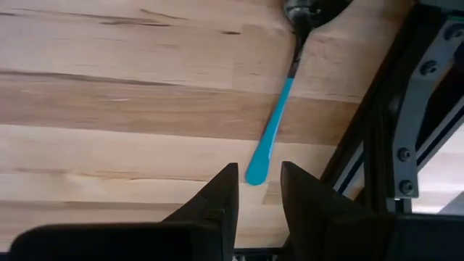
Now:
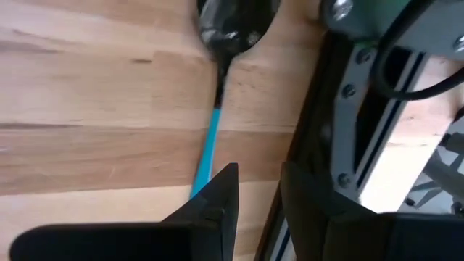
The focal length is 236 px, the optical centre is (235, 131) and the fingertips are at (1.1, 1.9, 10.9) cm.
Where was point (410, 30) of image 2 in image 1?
out of view
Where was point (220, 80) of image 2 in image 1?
[296, 51]
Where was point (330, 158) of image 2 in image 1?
[393, 132]
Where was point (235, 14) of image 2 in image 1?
out of view
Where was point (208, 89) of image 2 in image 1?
[284, 59]
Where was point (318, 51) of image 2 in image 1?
[401, 23]
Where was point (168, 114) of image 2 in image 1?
[246, 80]
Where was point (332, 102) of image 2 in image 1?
[407, 78]
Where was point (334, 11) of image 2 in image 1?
out of view
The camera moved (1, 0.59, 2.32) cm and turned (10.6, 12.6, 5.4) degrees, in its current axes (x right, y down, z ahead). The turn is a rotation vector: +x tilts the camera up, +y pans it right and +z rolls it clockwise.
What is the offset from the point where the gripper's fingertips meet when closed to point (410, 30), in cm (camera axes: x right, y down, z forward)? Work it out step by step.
Match in image 1: out of view, so can't triangulate
Depth by eye ≈ 13.7 cm
Right of the camera ≈ 10.3 cm
Down from the camera ≈ -6.0 cm
From the fingertips = (right, down, depth) − fingertips = (10.3, -6.0, 13.7) − (1.1, 1.9, 10.9) = (9.2, -7.9, 2.8) cm
Between the fingers? no
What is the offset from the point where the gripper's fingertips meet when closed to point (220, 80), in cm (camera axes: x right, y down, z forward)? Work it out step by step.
Match in image 1: (296, 51)
Lens distortion: small
Without the rotation = (296, 51) rotated by (-10.6, -12.6, -5.4) degrees = (236, 96)
Disparity in x = 236 − 220 = 16 px
Pixels from centre = 236 − 235 = 1 px
Depth = (focal length × move right − pixels from centre × move ahead) ÷ disparity = (236 × 1 − 1 × 2.32) ÷ 16 = (236 − 2.32) ÷ 16 = 233.68 ÷ 16 = 14.6 cm
Right of the camera = (x − centre x) × depth ÷ focal length = (220 − 235) × 14.6 ÷ 236 = -0.9 cm
Down from the camera = (y − centre y) × depth ÷ focal length = (80 − 131) × 14.6 ÷ 236 = -3.2 cm
From the fingertips = (right, down, depth) − fingertips = (-0.9, -3.2, 14.6) − (1.1, 1.9, 10.9) = (-2.0, -5.1, 3.7) cm
Between the fingers? no
